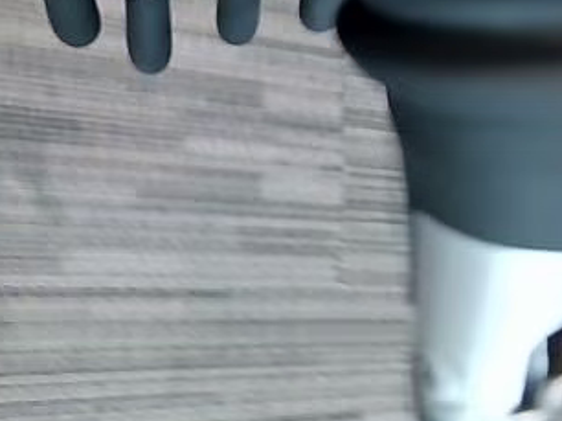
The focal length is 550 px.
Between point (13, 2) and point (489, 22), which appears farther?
point (13, 2)

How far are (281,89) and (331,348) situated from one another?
31.2 cm

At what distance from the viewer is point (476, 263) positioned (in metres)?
0.076

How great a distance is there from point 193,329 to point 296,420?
164 mm

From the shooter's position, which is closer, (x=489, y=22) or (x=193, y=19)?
(x=489, y=22)

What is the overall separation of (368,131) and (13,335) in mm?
471

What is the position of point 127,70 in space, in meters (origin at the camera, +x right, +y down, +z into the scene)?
(-0.165, -0.151, 0.569)

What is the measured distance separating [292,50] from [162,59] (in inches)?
20.50

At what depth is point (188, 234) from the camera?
60.2cm

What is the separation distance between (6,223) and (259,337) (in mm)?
301

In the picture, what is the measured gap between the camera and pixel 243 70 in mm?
634

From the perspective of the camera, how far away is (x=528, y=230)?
0.225 ft

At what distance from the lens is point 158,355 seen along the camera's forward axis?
58.9 cm

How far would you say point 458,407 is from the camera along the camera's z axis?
102mm

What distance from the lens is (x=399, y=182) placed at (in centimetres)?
73.5

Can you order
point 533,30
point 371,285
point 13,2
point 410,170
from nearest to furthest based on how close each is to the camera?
1. point 533,30
2. point 410,170
3. point 13,2
4. point 371,285

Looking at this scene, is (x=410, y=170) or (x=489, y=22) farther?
(x=410, y=170)

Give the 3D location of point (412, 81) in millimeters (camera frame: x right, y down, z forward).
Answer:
(14, -14, 62)

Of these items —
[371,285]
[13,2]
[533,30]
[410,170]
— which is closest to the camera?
[533,30]

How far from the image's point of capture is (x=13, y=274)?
521 mm

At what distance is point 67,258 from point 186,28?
28.3 centimetres

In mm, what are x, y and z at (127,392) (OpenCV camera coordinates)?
(-159, 185, 575)

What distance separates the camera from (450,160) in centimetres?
6.8
